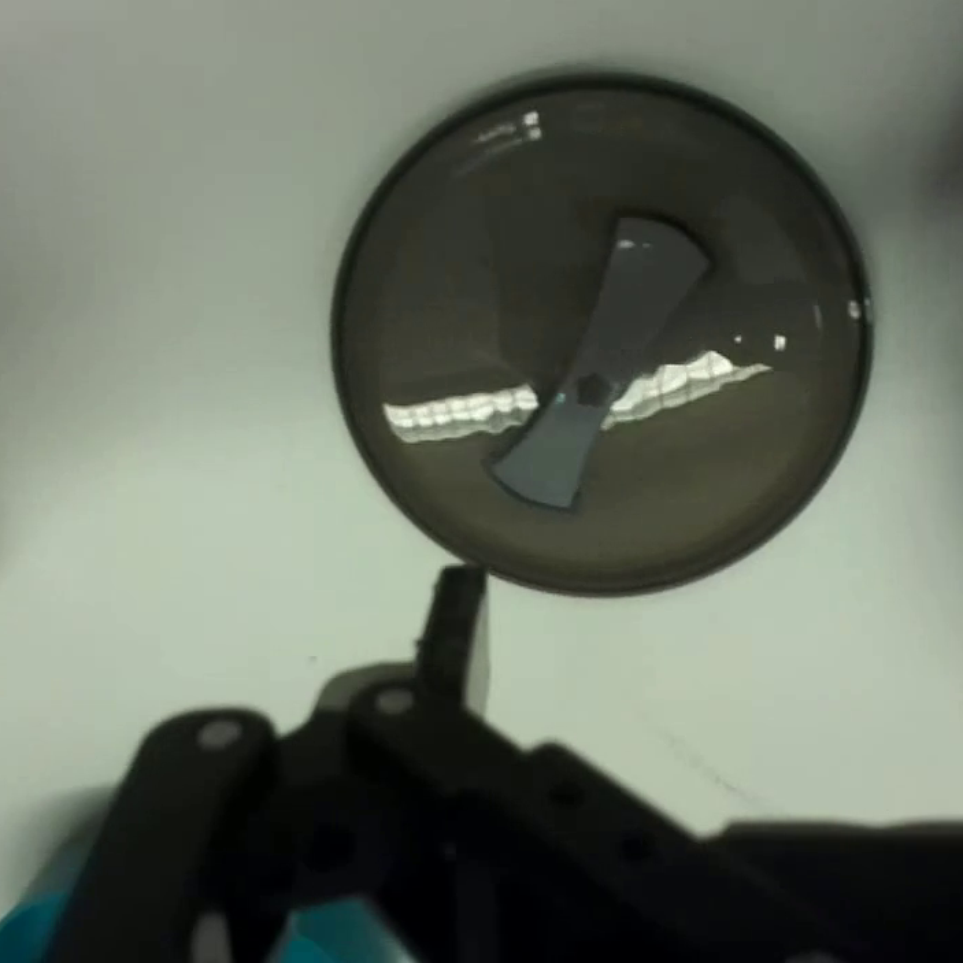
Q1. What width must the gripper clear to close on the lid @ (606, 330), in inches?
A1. 4.3

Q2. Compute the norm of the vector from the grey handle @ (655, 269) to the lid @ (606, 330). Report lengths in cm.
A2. 1.5

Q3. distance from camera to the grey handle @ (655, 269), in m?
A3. 0.195

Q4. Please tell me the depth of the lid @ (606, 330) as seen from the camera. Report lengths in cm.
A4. 19.8

